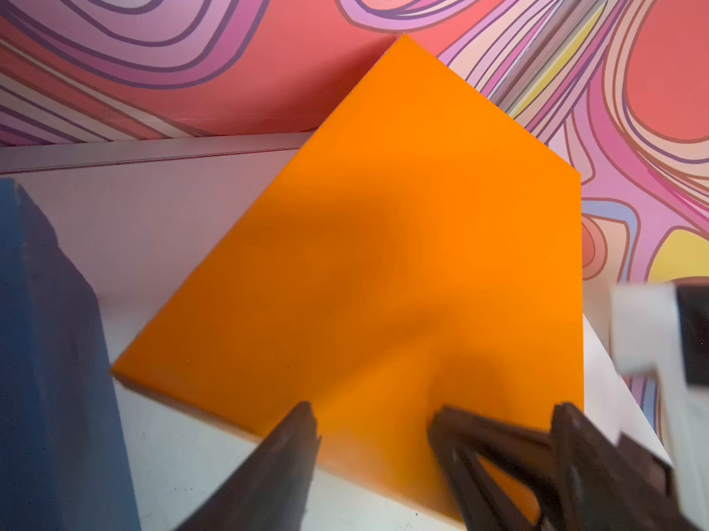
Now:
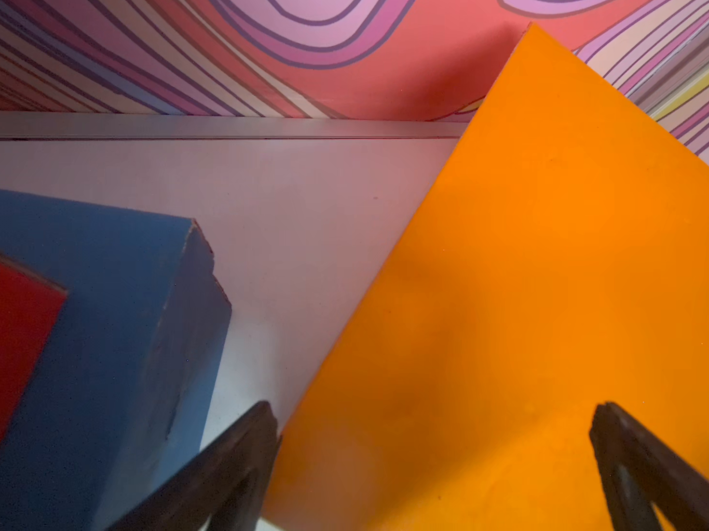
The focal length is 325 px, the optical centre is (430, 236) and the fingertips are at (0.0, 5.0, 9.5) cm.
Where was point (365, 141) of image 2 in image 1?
[235, 156]
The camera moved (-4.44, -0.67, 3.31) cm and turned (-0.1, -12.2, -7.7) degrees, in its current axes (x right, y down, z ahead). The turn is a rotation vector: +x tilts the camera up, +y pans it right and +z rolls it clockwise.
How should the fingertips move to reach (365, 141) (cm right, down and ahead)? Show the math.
In image 1: (235, 156)
Lens distortion: small
Without the rotation = (235, 156) rotated by (0.1, 12.2, 7.7) degrees = (330, 144)
Shift in x = 330 - 365 = -35 px
Pixels from centre = 330 - 430 = -100 px
Depth = (focal length · move right - pixels from centre · move ahead) / shift = (325 · (-4.44) - (-100) · 3.31) / (-35) = (-1443 - (-331)) / (-35) = -1112 / (-35) = 31.8 cm
Right of the camera ≈ -6.4 cm
Down from the camera ≈ -8.8 cm
From the fingertips = (right, down, depth) - fingertips = (-6.4, -8.8, 31.8) - (0.0, 5.0, 9.5) = (-6.4, -13.8, 22.3) cm
Between the fingers? no
